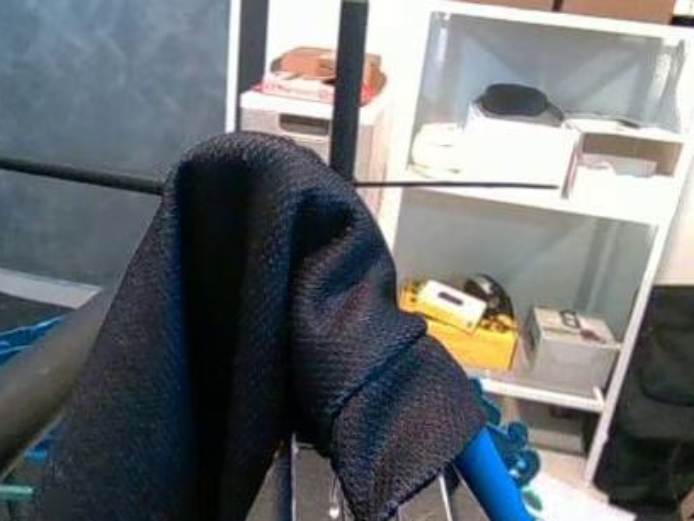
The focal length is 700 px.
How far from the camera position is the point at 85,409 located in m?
0.10

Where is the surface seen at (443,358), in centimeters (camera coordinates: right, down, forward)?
(1.3, 1.3, 9.2)

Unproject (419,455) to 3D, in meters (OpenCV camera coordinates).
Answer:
(0.008, 0.022, 0.078)

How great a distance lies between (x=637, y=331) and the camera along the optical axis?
1.39 m

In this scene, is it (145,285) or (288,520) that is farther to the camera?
(145,285)

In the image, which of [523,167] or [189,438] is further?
[523,167]

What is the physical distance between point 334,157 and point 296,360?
1.746 feet

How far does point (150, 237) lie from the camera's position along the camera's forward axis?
0.10m

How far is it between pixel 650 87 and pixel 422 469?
5.056 ft

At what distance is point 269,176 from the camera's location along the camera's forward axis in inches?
3.71

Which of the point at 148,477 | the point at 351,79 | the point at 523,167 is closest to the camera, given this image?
the point at 148,477

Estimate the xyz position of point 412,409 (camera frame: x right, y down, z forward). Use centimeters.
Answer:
(0.8, 1.8, 8.3)

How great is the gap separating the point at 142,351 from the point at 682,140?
138.0cm

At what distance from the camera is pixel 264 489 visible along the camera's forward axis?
77 millimetres

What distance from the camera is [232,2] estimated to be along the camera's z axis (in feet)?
4.83

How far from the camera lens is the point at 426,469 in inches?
3.03

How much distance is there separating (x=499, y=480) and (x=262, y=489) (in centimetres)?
2.8

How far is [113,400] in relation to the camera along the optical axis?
10.3cm

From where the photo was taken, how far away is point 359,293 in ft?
0.31

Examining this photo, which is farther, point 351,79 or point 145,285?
point 351,79

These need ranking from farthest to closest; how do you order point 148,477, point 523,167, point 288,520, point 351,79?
point 523,167 > point 351,79 > point 148,477 > point 288,520

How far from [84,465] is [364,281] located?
4.7cm
